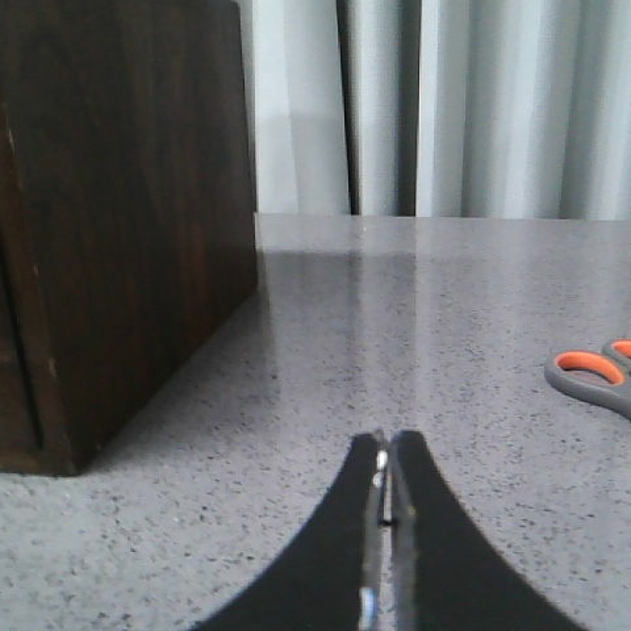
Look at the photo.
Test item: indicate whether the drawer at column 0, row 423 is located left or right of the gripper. left
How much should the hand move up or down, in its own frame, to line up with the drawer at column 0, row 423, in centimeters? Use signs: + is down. 7.4
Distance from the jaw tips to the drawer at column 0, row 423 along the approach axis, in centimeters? 14.2
